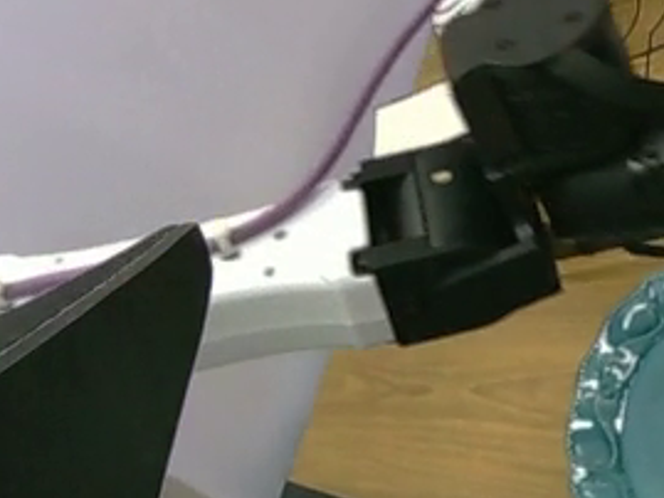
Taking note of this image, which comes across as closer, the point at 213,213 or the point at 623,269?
the point at 623,269

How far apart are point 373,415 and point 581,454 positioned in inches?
11.29

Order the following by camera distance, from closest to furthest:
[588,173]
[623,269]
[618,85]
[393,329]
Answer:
[618,85] → [588,173] → [393,329] → [623,269]

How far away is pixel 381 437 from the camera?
2.830 feet

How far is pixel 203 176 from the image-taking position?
97.4cm

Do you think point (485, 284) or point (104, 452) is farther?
point (485, 284)

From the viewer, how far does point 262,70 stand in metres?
1.007

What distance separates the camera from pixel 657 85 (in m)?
0.370

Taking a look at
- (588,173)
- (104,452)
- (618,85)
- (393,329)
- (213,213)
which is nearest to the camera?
(104,452)

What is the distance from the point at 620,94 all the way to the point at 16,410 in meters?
0.294

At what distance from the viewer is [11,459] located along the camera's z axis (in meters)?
0.103

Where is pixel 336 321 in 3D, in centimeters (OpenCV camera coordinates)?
(0.3, 3.0, 42.2)

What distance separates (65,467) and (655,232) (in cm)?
32.4

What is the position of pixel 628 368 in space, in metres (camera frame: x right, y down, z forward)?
(0.193, 0.080, 0.628)

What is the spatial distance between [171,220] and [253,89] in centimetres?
15.6

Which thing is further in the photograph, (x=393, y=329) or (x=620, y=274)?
(x=620, y=274)

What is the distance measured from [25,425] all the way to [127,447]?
0.084ft

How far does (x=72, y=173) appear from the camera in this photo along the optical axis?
915 mm

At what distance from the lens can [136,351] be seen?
131mm

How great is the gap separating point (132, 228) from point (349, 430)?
0.270 metres

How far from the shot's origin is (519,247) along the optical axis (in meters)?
0.398

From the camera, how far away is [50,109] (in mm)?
907

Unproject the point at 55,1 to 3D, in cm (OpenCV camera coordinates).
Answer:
(-24.7, -22.5, 91.1)
